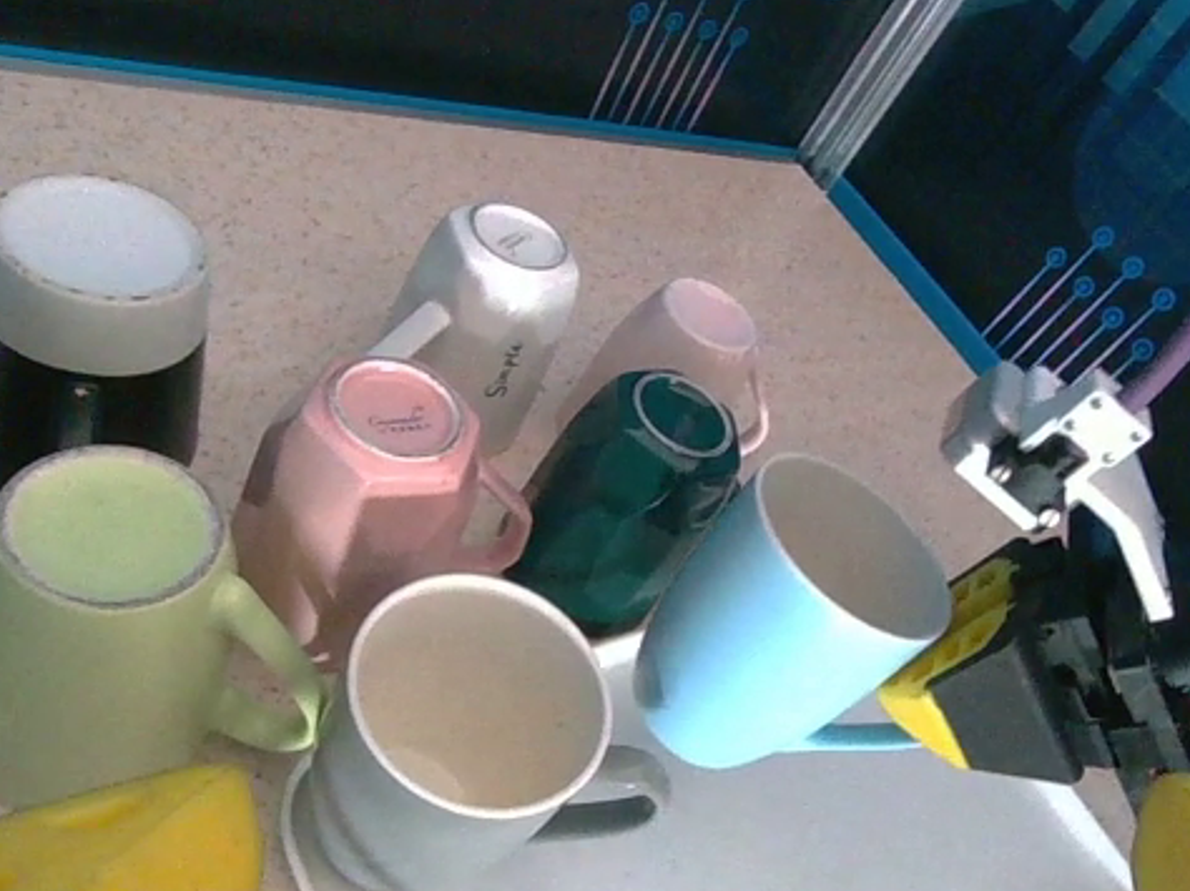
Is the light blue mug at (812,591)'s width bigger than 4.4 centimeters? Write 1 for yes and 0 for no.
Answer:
1
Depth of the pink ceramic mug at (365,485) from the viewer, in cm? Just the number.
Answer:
31.8
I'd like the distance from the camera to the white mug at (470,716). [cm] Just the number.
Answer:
32.3
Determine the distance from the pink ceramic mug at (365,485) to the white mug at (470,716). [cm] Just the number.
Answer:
8.4
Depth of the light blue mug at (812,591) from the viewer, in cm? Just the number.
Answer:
29.7
